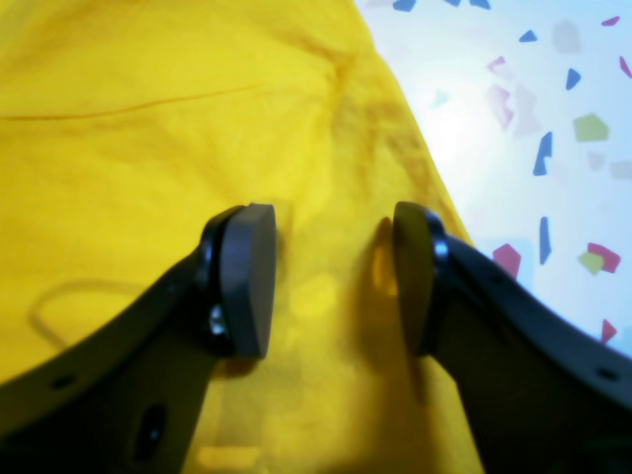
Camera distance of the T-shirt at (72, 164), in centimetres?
I'd say 11.9 centimetres.
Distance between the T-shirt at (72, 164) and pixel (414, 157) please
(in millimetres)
Around 111 millimetres.
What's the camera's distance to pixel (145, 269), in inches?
I'd say 4.5 inches.
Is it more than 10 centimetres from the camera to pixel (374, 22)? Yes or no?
Yes
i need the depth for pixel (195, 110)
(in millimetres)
Looks like 121 millimetres.
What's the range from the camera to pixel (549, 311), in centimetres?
The camera is 6.5 centimetres from pixel (549, 311).
